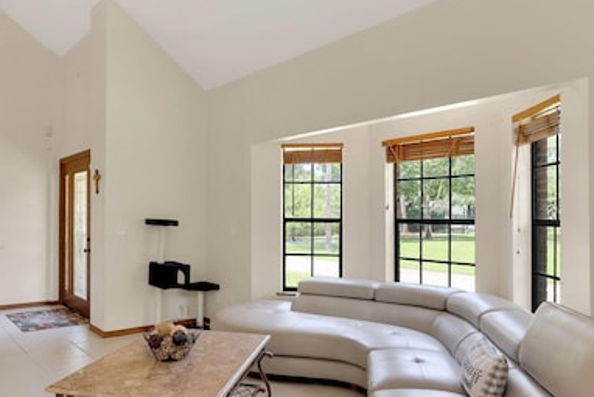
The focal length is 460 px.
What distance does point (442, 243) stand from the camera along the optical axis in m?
4.72

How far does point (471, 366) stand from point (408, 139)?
8.79ft

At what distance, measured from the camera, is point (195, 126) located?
229 inches

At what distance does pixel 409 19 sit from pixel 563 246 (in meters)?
1.99

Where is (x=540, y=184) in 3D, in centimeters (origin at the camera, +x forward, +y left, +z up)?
(389, -192, 11)

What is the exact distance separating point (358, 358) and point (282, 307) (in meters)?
1.24

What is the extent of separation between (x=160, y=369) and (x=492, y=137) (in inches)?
134

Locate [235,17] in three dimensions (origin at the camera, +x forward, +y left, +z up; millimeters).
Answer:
(4537, 621, 1785)

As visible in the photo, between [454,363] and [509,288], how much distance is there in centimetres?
122

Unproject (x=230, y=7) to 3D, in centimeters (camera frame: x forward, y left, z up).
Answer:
(442, 65, 184)

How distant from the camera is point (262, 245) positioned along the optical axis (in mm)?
5315

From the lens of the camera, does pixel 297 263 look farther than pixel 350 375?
Yes

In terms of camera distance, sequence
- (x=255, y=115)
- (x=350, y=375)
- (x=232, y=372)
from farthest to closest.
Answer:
(x=255, y=115) > (x=350, y=375) > (x=232, y=372)

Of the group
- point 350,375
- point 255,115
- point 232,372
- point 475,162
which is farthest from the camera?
point 255,115

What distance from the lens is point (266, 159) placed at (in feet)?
17.6

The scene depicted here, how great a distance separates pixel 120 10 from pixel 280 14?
203cm

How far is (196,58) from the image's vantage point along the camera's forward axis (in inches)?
212

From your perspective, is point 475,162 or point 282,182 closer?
point 475,162

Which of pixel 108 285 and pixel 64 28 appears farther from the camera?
pixel 64 28

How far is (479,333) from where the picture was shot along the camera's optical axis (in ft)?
10.6

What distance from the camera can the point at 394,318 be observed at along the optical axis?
4.15 metres

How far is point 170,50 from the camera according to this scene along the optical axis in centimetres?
545

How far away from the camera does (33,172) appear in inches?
252
